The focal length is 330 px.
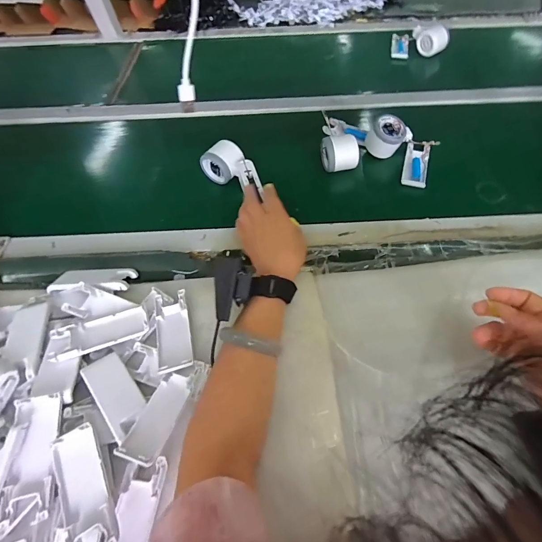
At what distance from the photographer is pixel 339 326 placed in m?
0.418

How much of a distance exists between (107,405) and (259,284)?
20.0cm

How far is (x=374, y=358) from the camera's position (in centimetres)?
39.5

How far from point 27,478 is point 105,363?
113mm

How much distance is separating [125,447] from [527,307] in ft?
1.380

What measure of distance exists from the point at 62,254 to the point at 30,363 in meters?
0.179

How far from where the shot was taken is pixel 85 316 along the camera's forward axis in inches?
17.07

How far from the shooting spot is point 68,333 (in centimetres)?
41.8

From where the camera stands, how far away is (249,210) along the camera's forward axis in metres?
0.451

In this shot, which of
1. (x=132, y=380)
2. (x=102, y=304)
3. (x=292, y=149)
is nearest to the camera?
(x=132, y=380)

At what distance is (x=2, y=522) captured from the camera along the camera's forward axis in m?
0.336

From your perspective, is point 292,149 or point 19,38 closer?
point 292,149

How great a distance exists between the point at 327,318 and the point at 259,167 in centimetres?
34.1

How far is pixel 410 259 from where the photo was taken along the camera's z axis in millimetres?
455

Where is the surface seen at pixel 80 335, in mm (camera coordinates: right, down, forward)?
(-218, 71, 413)

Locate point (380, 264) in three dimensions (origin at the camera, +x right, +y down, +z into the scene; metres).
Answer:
(0.158, -0.011, 0.458)

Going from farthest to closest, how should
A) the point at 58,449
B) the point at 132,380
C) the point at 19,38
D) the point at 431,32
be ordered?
1. the point at 19,38
2. the point at 431,32
3. the point at 132,380
4. the point at 58,449

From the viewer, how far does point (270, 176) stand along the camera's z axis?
0.620m

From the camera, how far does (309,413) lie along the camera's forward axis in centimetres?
37.0

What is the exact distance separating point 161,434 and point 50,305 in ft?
0.755

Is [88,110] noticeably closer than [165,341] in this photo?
No

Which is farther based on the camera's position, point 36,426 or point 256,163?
point 256,163

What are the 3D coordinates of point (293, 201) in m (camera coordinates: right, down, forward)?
(0.045, -0.137, 0.619)
